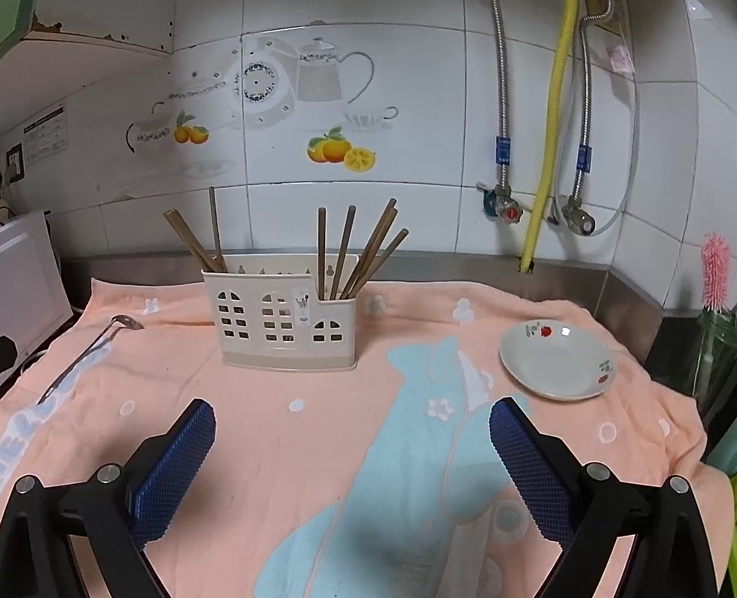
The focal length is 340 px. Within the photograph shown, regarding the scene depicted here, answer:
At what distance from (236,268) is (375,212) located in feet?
0.727

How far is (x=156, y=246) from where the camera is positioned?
53.6cm

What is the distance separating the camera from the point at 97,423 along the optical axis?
1.027 feet

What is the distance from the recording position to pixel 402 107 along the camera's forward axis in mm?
434

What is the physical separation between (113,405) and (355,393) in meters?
0.332

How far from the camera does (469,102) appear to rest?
0.424 metres

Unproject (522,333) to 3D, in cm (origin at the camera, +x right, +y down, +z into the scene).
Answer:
(24.1, 5.2, 49.4)

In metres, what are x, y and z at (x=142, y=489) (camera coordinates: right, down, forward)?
(-0.052, 0.044, 0.057)

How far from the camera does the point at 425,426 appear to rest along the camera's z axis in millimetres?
367

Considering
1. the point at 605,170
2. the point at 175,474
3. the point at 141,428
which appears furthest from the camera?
the point at 605,170

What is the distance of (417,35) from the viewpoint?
1.241ft

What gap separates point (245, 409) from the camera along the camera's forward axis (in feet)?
1.238

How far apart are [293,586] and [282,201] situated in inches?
19.53

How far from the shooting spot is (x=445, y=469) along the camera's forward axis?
311 millimetres

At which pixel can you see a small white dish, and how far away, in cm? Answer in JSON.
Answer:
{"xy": [556, 361], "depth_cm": 45.0}

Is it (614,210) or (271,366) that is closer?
(271,366)

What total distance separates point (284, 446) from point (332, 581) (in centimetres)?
16.0

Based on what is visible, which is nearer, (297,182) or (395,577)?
(395,577)
